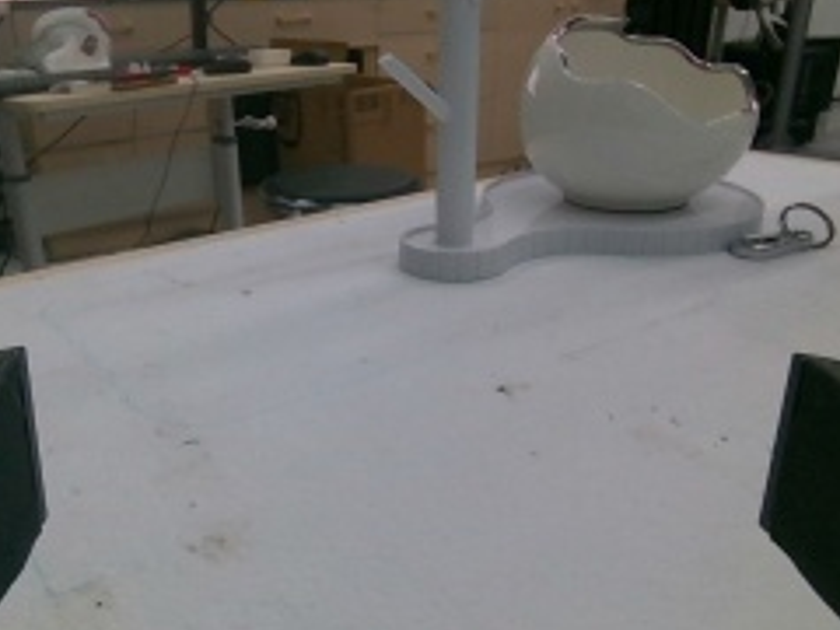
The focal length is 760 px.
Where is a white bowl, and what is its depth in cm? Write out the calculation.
Location: (638, 113)
Edges: (527, 83), (728, 164)
Apparent size = √((728 − 527)² + (164 − 83)²) = 217 px
Actual size ≈ 12.0 cm
Depth = focal length × actual size / apparent size = 760 × 12.0 / 217 = 42.0 cm
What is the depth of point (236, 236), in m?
0.469
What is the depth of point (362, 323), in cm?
33.8
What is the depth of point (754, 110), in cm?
42.8
